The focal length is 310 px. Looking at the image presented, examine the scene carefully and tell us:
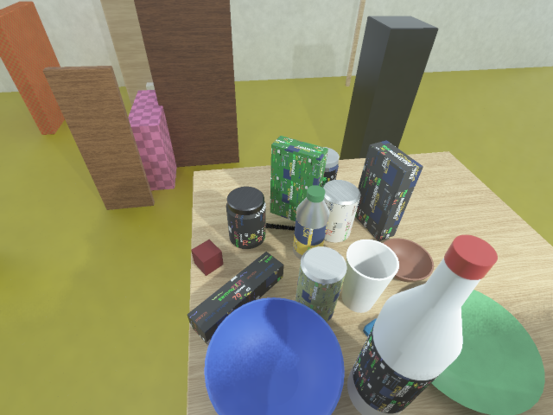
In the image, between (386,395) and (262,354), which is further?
(262,354)

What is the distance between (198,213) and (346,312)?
37.2 centimetres

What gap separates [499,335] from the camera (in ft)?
1.60

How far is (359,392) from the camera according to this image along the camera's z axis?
0.39 meters

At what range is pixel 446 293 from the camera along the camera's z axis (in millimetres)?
245

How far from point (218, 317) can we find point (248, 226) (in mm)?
167

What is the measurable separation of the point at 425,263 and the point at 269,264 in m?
0.29

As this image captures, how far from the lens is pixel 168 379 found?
1159 mm

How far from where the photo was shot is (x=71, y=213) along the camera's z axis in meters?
1.79

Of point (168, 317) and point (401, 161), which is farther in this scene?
point (168, 317)

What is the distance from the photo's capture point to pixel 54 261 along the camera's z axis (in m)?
1.54

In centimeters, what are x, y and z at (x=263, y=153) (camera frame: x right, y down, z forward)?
(-10.1, -40.9, 233.6)

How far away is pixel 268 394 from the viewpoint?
0.42 metres

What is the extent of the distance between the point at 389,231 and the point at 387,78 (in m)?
1.10

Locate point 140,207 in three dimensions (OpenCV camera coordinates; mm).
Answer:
(-819, -3, 1856)

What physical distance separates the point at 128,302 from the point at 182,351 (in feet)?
1.19

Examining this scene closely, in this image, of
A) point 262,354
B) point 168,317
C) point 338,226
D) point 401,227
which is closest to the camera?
point 262,354

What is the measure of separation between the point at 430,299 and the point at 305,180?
14.16 inches

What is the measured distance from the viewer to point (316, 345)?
1.462 ft

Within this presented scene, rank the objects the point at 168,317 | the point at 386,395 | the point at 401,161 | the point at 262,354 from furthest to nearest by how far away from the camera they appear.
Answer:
the point at 168,317, the point at 401,161, the point at 262,354, the point at 386,395

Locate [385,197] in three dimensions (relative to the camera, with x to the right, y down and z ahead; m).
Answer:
(0.204, -0.019, 0.576)

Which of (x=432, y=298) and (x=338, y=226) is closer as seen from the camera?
(x=432, y=298)

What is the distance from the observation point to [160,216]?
1.80 meters
